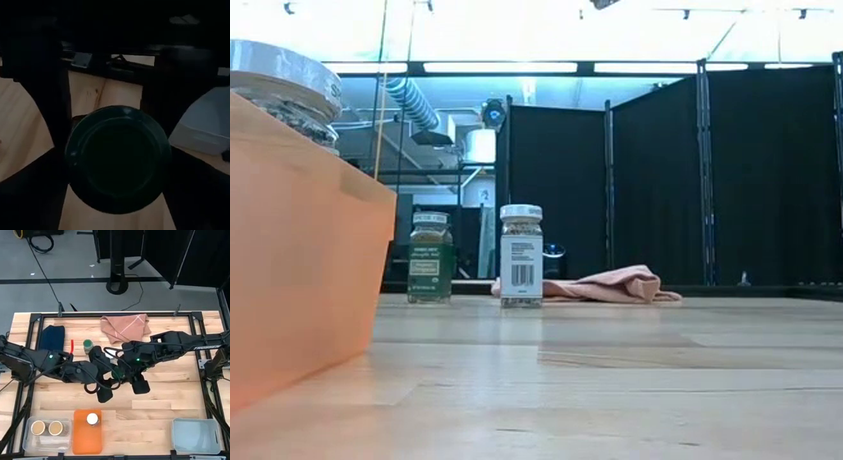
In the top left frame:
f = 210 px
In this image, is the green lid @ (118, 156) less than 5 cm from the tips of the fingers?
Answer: yep
